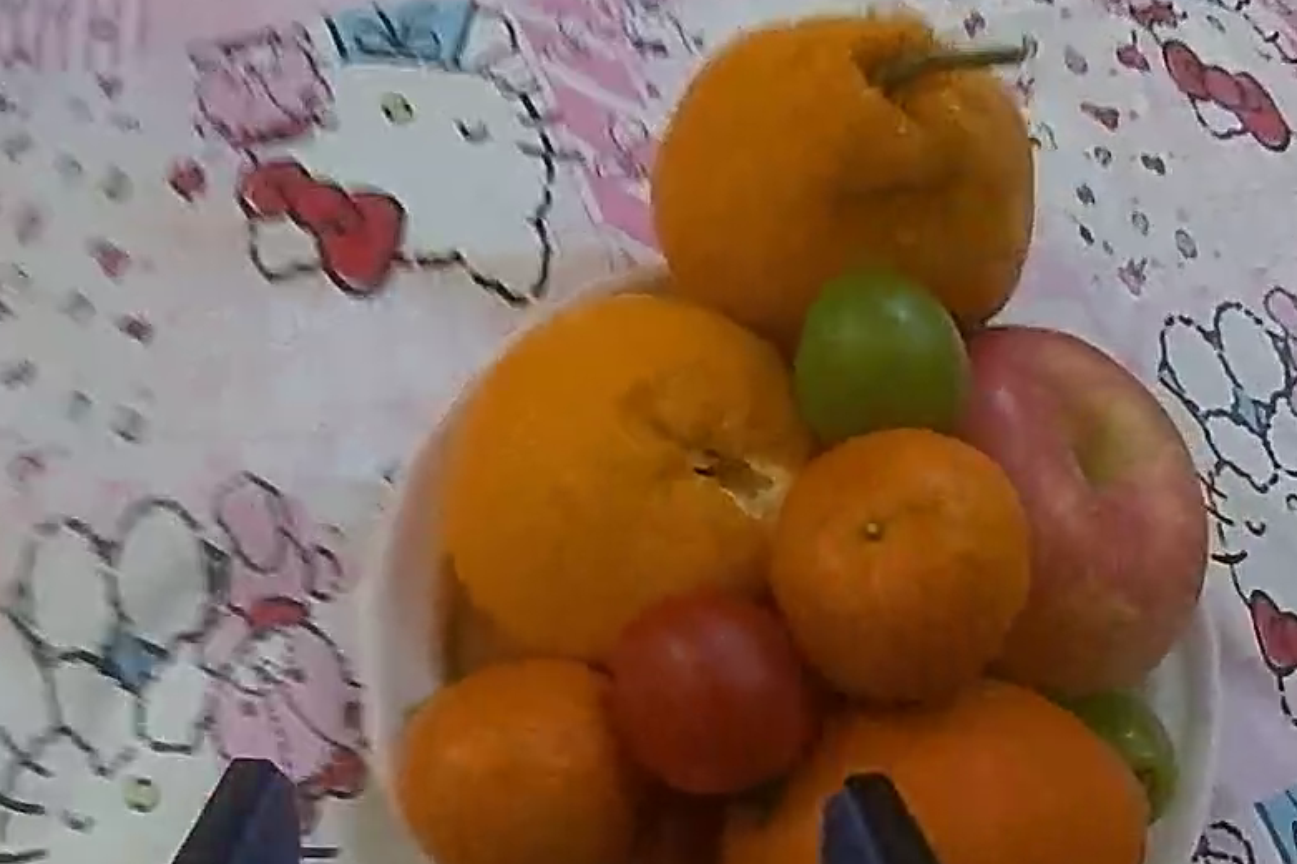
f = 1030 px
<question>Consider the stem located at column 949, row 58. Is the small red fruit located at column 711, row 690 to its right or its left in the image?</question>
<answer>left</answer>
<question>Horizontal centring check: should the red apple located at column 1098, row 505 move left or right, with the camera held still?</question>
<answer>left</answer>
<question>Which horizontal direction does the red apple located at column 1098, row 505 take toward the mandarin located at column 900, row 564 in this image, right or left?</question>
<answer>left</answer>
<question>The small green fruit located at column 877, row 353: which way does the red apple located at column 1098, row 505 have to move to get there, right or left?</question>
<answer>left</answer>
<question>Does the small red fruit located at column 711, row 690 have a width above 0.05 meters? True or false?</question>
<answer>False</answer>
<question>The small red fruit located at column 711, row 690 is the goal: which vertical direction on screen gets the red apple located at column 1098, row 505 there?</question>
<answer>down</answer>
